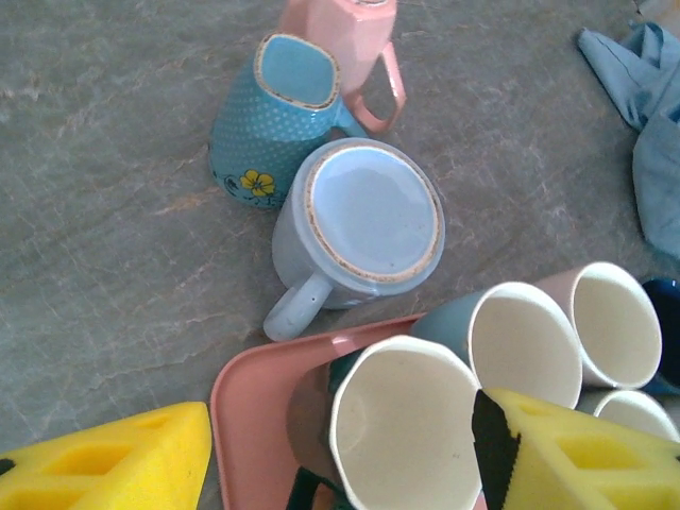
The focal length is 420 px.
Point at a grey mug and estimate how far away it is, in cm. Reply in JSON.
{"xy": [373, 213], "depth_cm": 25.3}
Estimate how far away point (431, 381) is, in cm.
20.8
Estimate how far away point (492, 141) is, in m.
0.435
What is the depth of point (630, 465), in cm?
6.2
